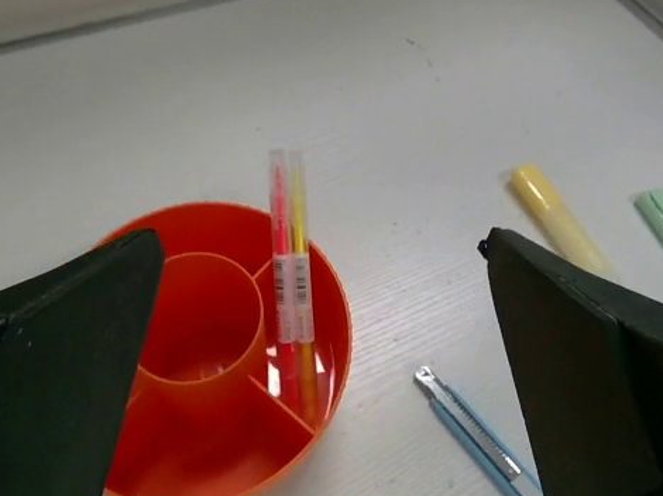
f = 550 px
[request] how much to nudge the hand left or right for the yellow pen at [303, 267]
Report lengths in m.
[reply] Left: 0.015 metres
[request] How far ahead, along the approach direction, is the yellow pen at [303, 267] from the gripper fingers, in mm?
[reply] 66 millimetres
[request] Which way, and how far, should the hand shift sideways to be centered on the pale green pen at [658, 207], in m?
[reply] Right: 0.258 metres
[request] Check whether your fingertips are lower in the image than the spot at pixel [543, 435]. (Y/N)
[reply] N
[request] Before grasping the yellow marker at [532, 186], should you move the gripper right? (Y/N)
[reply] Y
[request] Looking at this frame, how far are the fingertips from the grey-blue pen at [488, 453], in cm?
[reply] 24.9 centimetres
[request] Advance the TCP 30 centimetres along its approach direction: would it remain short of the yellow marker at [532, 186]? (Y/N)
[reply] N
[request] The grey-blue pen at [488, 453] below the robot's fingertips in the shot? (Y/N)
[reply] Y
